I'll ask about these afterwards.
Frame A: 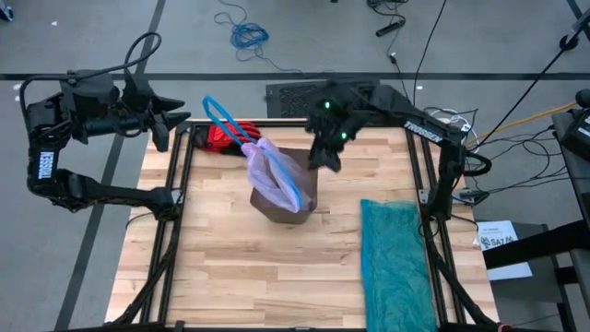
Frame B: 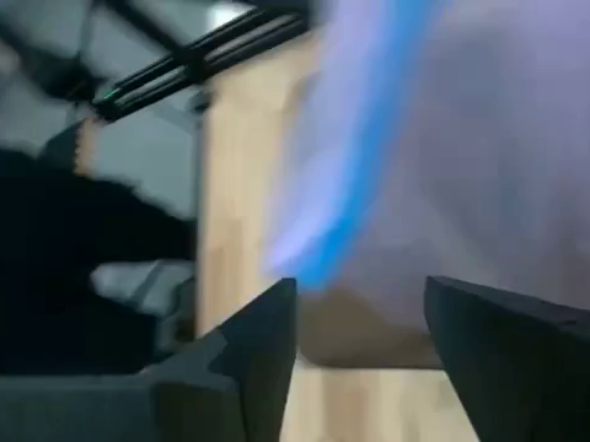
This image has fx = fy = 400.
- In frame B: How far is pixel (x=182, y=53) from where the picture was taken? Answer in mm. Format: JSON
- {"estimate_mm": 653}
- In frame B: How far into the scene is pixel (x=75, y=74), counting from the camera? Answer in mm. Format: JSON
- {"estimate_mm": 726}
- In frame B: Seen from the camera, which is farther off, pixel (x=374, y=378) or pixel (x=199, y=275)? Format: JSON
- {"estimate": "pixel (x=199, y=275)"}
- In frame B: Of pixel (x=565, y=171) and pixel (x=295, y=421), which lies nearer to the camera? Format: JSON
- {"estimate": "pixel (x=565, y=171)"}
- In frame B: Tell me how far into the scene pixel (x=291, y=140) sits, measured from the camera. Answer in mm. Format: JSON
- {"estimate_mm": 572}
